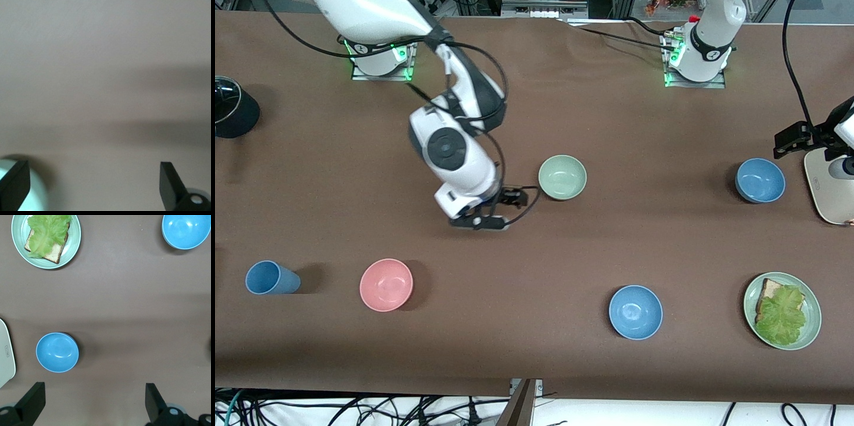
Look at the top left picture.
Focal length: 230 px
Work out how far left or right the pale bowl seen at column 30, row 208 is from the claw. Roughly is fine.
=> left 110 mm
How far must the end effector move forward until its tips are level with the pale bowl seen at column 30, row 208? Roughly is fine.
=> 156 mm
Looking at the wrist camera feed, what's the up/down separation between the pale bowl seen at column 30, row 208 and the gripper's pointing line? Roughly is fine.
=> down 144 mm
